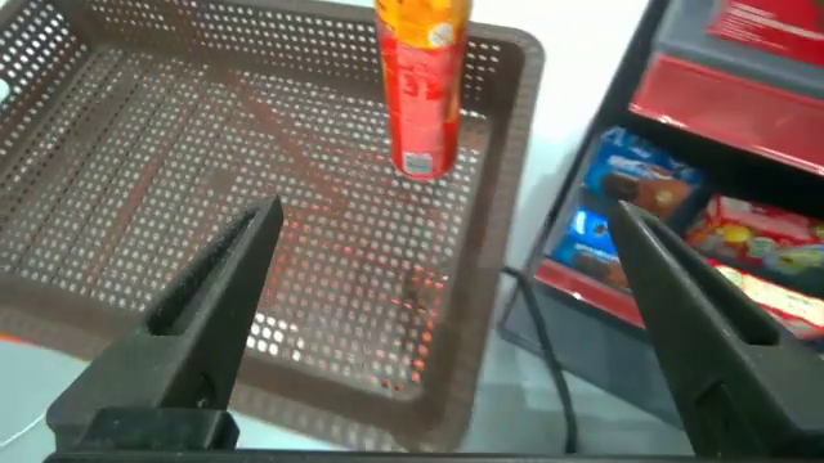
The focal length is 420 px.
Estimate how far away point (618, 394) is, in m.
0.857
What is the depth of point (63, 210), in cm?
39.9
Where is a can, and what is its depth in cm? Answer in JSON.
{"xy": [421, 25], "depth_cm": 23.6}
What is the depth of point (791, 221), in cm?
53.1
